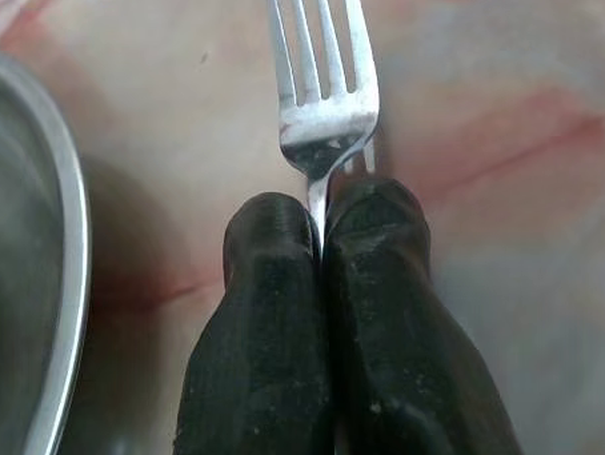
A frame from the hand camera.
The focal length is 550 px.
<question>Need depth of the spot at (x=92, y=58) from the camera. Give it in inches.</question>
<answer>Approx. 6.9 in</answer>
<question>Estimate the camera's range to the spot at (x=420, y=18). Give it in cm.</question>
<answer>Approx. 14.7 cm</answer>
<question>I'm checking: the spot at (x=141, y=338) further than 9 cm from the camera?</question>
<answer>Yes</answer>
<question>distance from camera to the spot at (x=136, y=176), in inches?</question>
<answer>Approx. 5.7 in</answer>
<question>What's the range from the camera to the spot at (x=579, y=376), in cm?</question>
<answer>Approx. 9.9 cm</answer>
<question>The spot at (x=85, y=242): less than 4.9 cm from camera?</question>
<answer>No</answer>
